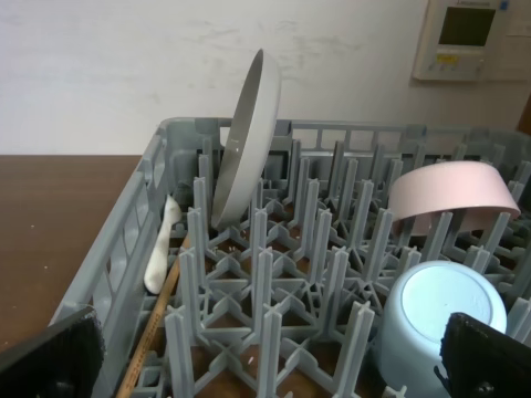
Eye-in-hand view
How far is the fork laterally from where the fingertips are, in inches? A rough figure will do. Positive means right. -4
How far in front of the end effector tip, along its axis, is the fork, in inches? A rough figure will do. 8
